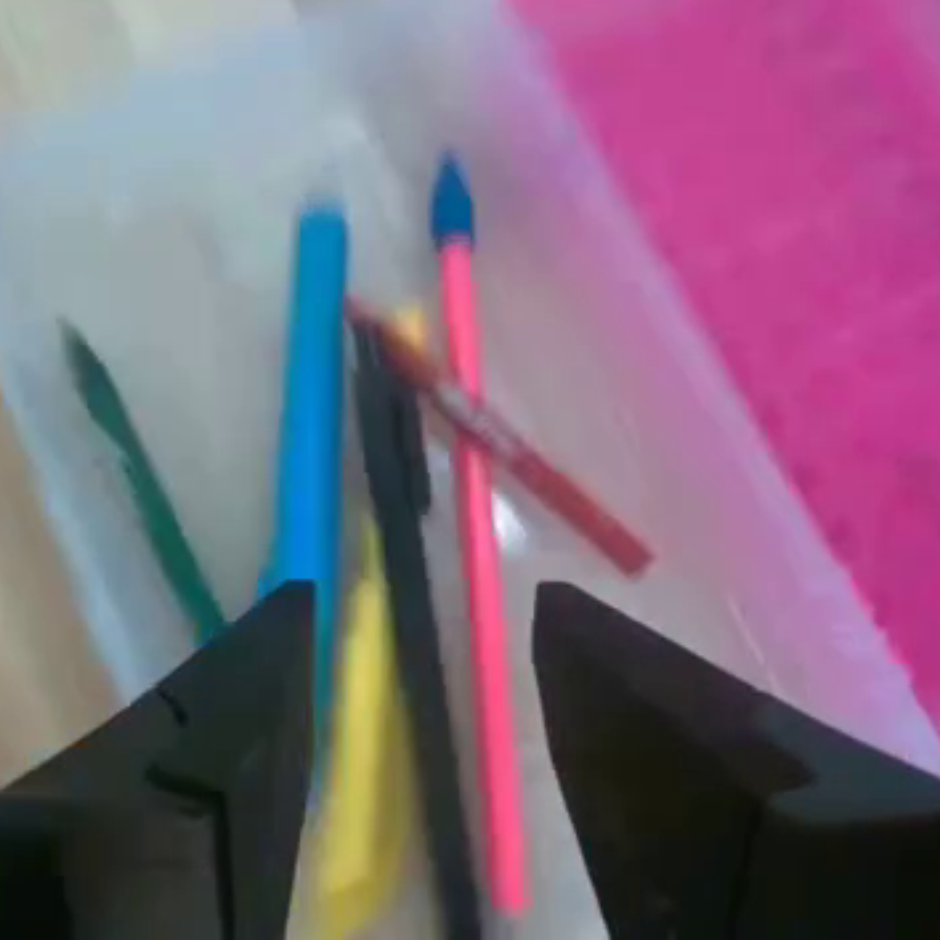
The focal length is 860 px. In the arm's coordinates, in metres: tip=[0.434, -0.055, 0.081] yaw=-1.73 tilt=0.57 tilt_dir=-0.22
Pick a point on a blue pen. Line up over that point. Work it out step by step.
Blue pen: pixel (306, 383)
Spot straight below the gripper: (377, 630)
Gap right in the picture ≈ -0.016 m
Gap up in the picture ≈ 0.054 m
Picture right, in the arm's axes = (cos(yaw), sin(yaw)) = (cos(-1.73), sin(-1.73)) = (-0.159, -0.987)
Picture up, in the arm's axes = (-sin(yaw), cos(yaw)) = (0.987, -0.159)
Move = gap right × picture right + gap up × picture up = -0.016 × (-0.159, -0.987) + 0.054 × (0.987, -0.159) = (0.056, 0.007) m
Target = tip + move = (0.434, -0.055) + (0.056, 0.007) = (0.490, -0.048) m
Distance to move = √(0.056² + 0.007²) = 0.056 m
Lined up to begin with (within 0.02 m)? 0.056 ≥ 0.02, so no
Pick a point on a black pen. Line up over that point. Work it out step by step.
Black pen: pixel (399, 569)
Spot straight below the gripper: (377, 630)
Gap right in the picture ≈ 0.005 m
Gap up in the picture ≈ 0.013 m
Picture right, in the arm's axes = (cos(yaw), sin(yaw)) = (cos(-1.73), sin(-1.73)) = (-0.159, -0.987)
Picture up, in the arm's axes = (-sin(yaw), cos(yaw)) = (0.987, -0.159)
Move = gap right × picture right + gap up × picture up = 0.005 × (-0.159, -0.987) + 0.013 × (0.987, -0.159) = (0.012, -0.007) m
Target = tip + move = (0.434, -0.055) + (0.012, -0.007) = (0.446, -0.062) m
Distance to move = √(0.012² + (-0.007)²) = 0.014 m
Lined up to begin with (within 0.02 m)? 0.014 < 0.02, so yes
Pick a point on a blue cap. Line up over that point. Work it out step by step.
Blue cap: pixel (452, 203)
Spot straight below the gripper: (377, 630)
Gap right in the picture ≈ 0.018 m
Gap up in the picture ≈ 0.100 m
Picture right, in the arm's axes = (cos(yaw), sin(yaw)) = (cos(-1.73), sin(-1.73)) = (-0.159, -0.987)
Picture up, in the arm's axes = (-sin(yaw), cos(yaw)) = (0.987, -0.159)
Move = gap right × picture right + gap up × picture up = 0.018 × (-0.159, -0.987) + 0.100 × (0.987, -0.159) = (0.096, -0.034) m
Target = tip + move = (0.434, -0.055) + (0.096, -0.034) = (0.530, -0.089) m
Distance to move = √(0.096² + (-0.034)²) = 0.102 m
Lined up to begin with (within 0.02 m)? 0.102 ≥ 0.02, so no
